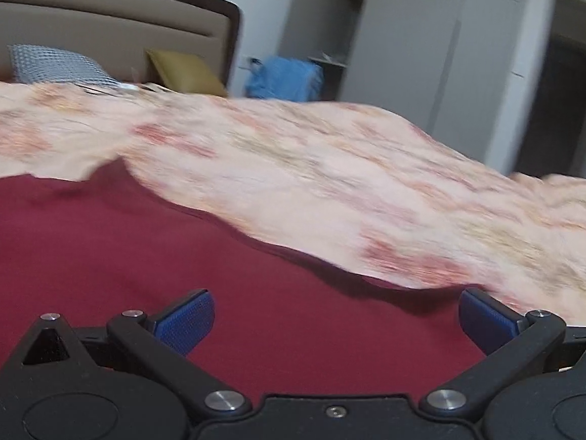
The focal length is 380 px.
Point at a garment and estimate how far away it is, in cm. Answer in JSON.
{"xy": [280, 78], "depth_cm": 278.5}
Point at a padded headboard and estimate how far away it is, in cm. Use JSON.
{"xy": [52, 5], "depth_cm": 111.9}
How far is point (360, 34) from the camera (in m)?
3.05
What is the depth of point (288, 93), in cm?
276.6
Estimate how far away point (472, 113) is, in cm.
276.8
